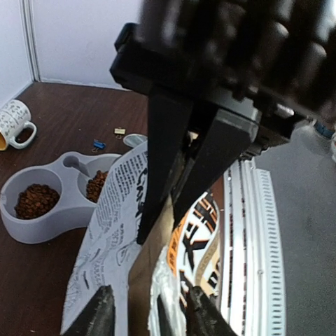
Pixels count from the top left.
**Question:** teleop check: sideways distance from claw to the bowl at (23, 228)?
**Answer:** Left by 21.6 centimeters.

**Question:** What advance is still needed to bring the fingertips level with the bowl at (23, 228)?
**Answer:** Approx. 22.5 centimeters.

